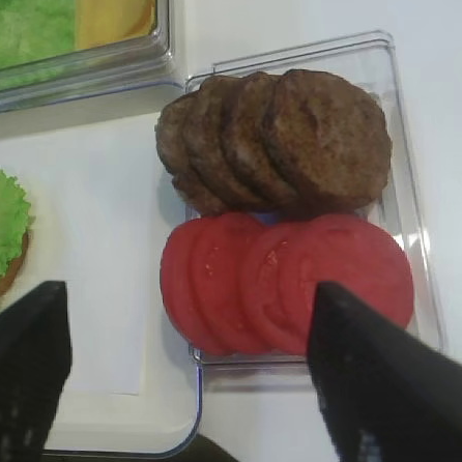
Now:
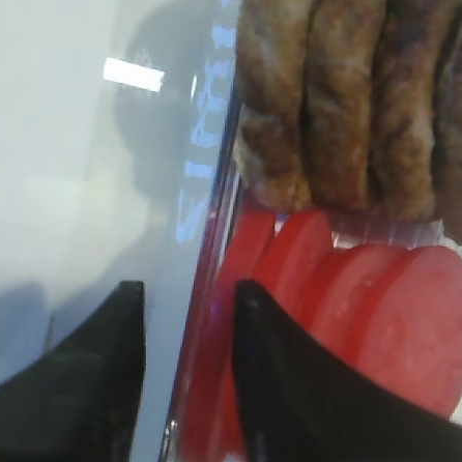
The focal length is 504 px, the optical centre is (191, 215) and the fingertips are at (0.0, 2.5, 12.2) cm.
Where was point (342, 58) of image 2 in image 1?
[192, 141]
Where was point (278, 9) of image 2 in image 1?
[164, 135]
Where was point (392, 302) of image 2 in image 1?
[299, 249]
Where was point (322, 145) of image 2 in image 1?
[205, 177]
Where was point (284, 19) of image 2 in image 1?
[166, 138]
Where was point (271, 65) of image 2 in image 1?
[168, 155]
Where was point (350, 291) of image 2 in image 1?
[272, 249]
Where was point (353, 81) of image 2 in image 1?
[199, 147]
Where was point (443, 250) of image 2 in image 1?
[338, 216]
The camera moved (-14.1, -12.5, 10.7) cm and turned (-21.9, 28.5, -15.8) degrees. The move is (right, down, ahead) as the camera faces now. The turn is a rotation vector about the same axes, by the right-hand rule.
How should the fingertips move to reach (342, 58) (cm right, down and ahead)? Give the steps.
In image 1: (192, 141)
Lens distortion: small
Corrected for the turn = (192, 141) rotated by (21.9, -28.5, 15.8) degrees = (-42, -145)
Shift in x = -42 − 342 = -384 px
Pixels from centre = -42 − 191 = -233 px
Depth = (focal length × move right − pixels from centre × move ahead) ÷ shift = (504 × (-14.1) − (-233) × 10.7) ÷ (-384) = (-7106.4 − (-2493.1)) ÷ (-384) = -4613.3 ÷ (-384) = 12.0 cm
Right of the camera = (x − centre x) × depth ÷ focal length = (342 − 191) × 12.0 ÷ 504 = 3.6 cm
Down from the camera = (y − centre y) × depth ÷ focal length = (58 − 215) × 12.0 ÷ 504 = -3.7 cm
Offset = (right, down, depth) − fingertips = (3.6, -3.7, 12.0) − (0.0, 2.5, 12.2) = (3.6, -6.2, -0.2) cm
Between the fingers? no
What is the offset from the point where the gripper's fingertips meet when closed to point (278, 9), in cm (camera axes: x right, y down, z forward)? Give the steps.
In image 1: (164, 135)
Lens distortion: small
Corrected for the turn = (164, 135) rotated by (21.9, -28.5, 15.8) degrees = (-82, -174)
Shift in x = -82 − 278 = -360 px
Pixels from centre = -82 − 191 = -273 px
Depth = (focal length × move right − pixels from centre × move ahead) ÷ shift = (504 × (-14.1) − (-273) × 10.7) ÷ (-360) = (-7106.4 − (-2921.1)) ÷ (-360) = -4185.3 ÷ (-360) = 11.6 cm
Right of the camera = (x − centre x) × depth ÷ focal length = (278 − 191) × 11.6 ÷ 504 = 2.0 cm
Down from the camera = (y − centre y) × depth ÷ focal length = (9 − 215) × 11.6 ÷ 504 = -4.7 cm
Offset = (right, down, depth) − fingertips = (2.0, -4.7, 11.6) − (0.0, 2.5, 12.2) = (2.0, -7.2, -0.6) cm
Between the fingers? no
